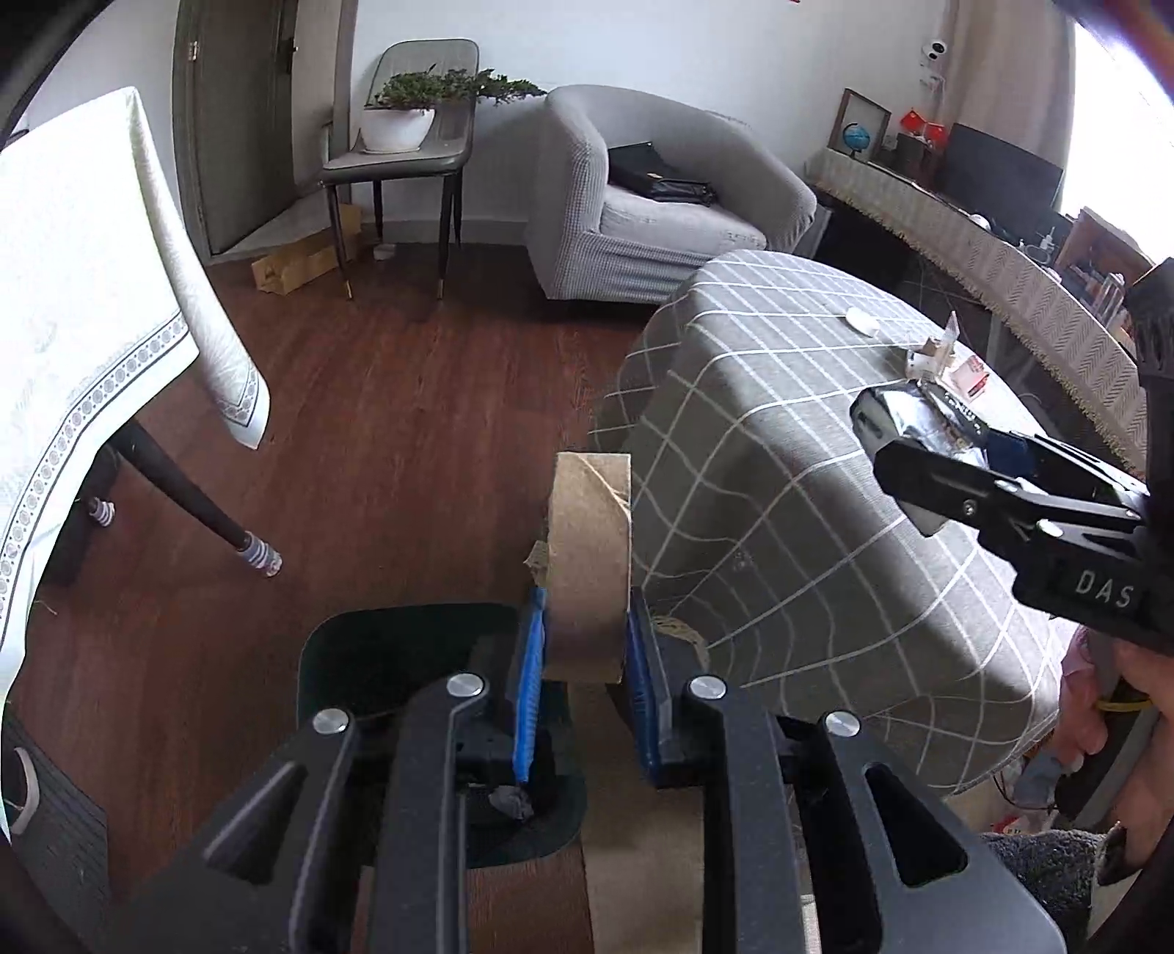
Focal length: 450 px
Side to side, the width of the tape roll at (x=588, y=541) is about 2 cm.
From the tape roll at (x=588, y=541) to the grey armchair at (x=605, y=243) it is 102 cm.
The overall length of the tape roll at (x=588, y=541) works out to 6 cm.
